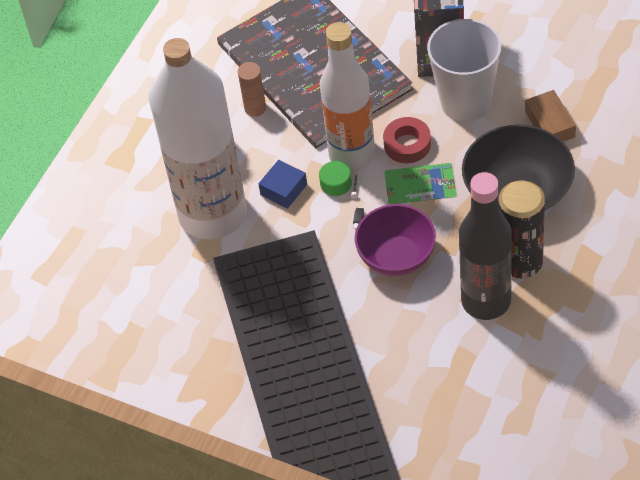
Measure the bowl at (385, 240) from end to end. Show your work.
Physical span ≈ 9.6 cm
Edges: (355, 240), (434, 240)
Apparent span = 434 - 355 = 79 px
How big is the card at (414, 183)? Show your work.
Physical span ≈ 8.5 cm
Edges: (386, 187), (453, 179)
Apparent span = √((453 - 386)² + (187 - 179)²) = 67 px
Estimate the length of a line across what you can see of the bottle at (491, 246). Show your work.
Physical span ≈ 5.9 cm
Edges: (459, 246), (511, 246)
Apparent span = 511 - 459 = 52 px
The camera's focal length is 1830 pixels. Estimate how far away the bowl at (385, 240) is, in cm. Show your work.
Distance from the camera = focal length × physical span / apparent span = 1830 × 9.6 / 79 = 222.4 cm
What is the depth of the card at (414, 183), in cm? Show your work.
Distance from the camera = focal length × physical span / apparent span = 1830 × 8.5 / 67 = 232.2 cm
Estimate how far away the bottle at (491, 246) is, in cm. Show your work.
Distance from the camera = focal length × physical span / apparent span = 1830 × 5.9 / 52 = 207.6 cm
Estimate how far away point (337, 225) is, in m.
2.280
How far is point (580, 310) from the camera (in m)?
2.179
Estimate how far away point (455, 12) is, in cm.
230.5
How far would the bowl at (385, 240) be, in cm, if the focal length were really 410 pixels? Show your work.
Distance from the camera = focal length × physical span / apparent span = 410 × 9.6 / 79 = 49.8 cm
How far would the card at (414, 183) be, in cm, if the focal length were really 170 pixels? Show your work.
Distance from the camera = focal length × physical span / apparent span = 170 × 8.5 / 67 = 21.6 cm
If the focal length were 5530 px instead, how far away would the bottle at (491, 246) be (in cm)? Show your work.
Distance from the camera = focal length × physical span / apparent span = 5530 × 5.9 / 52 = 627.4 cm
